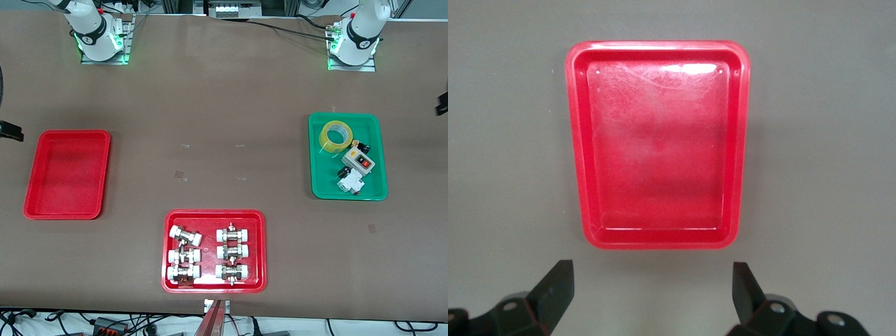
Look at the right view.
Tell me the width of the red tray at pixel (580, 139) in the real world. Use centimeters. about 26.4 cm
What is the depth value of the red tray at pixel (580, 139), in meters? about 0.413 m
